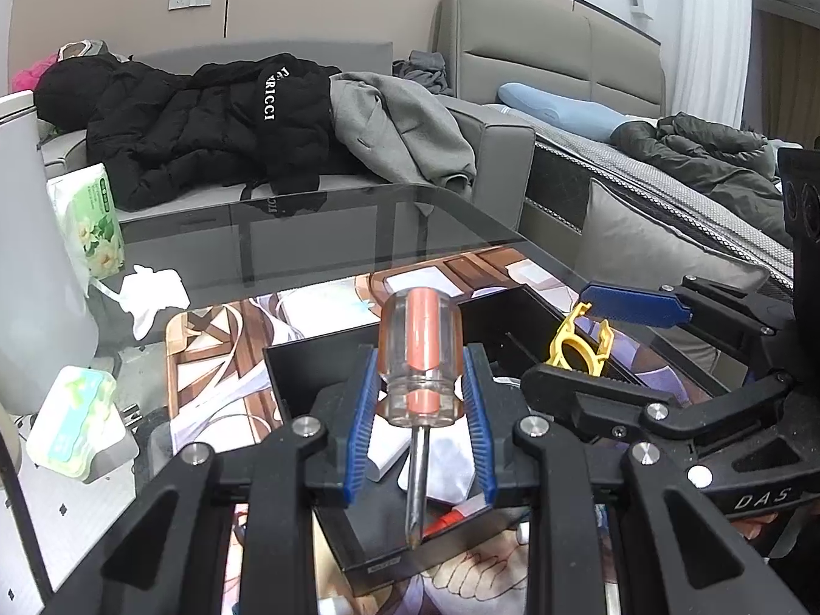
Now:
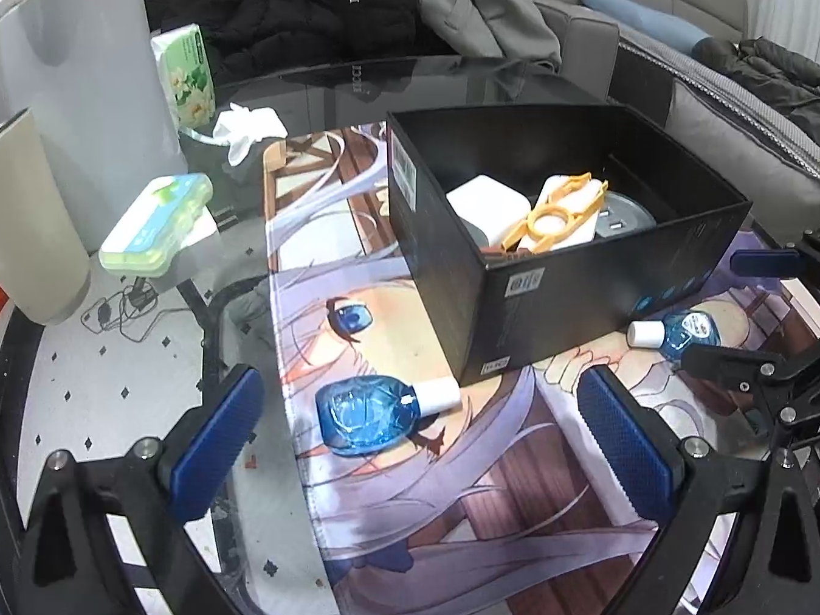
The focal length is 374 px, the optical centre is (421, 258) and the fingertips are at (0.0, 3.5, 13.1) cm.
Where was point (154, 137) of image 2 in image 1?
[60, 298]
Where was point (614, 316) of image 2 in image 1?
[503, 519]
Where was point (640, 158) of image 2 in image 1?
[534, 339]
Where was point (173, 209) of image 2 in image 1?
[84, 414]
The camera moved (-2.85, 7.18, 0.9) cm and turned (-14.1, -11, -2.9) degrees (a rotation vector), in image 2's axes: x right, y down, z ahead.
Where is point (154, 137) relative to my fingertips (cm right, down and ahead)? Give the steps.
Same point in image 1: (60, 298)
Lens distortion: too large to triangulate
Depth: about 23.0 cm
Right of the camera: about -21.3 cm
Down from the camera: about -9.7 cm
Offset = (right, down, depth) - fingertips = (-21.3, -9.7, 23.0) - (0.0, 3.5, 13.1) = (-21.3, -13.2, 9.9) cm
Is that point where the fingertips would close? no
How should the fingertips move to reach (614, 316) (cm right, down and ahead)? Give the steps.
Same point in image 1: (503, 519)
Lens distortion: too large to triangulate
Depth: about 16.0 cm
Right of the camera: about 9.2 cm
Down from the camera: about 2.8 cm
Offset = (right, down, depth) - fingertips = (9.2, 2.8, 16.0) - (0.0, 3.5, 13.1) = (9.2, -0.7, 2.9) cm
Is that point where the fingertips would close? no
